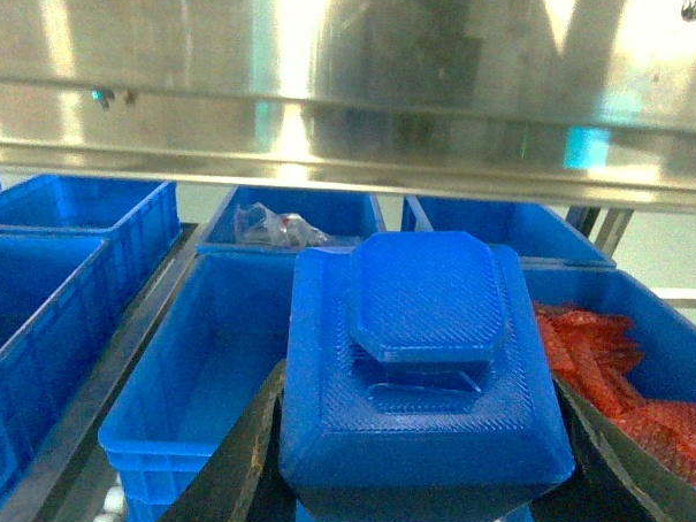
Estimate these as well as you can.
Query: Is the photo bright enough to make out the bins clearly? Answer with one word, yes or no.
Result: Yes
Query: How far from the spot at (402, 225) is the empty blue bin at (184, 386)? Answer in a sentence.
Result: The direct distance between the empty blue bin at (184, 386) and the spot at (402, 225) works out to 67.0 centimeters.
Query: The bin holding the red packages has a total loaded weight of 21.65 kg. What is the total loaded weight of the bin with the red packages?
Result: 21.65 kg
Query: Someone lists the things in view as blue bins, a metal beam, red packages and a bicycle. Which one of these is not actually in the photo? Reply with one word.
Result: Bicycle
Query: Tell me how far into the scene the spot at (563, 370) sits, measured from the camera. Answer in a sentence.
Result: The estimated depth of the spot at (563, 370) from the camera is 68.1 centimeters.
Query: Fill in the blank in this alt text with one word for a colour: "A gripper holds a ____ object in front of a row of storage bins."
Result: Blue
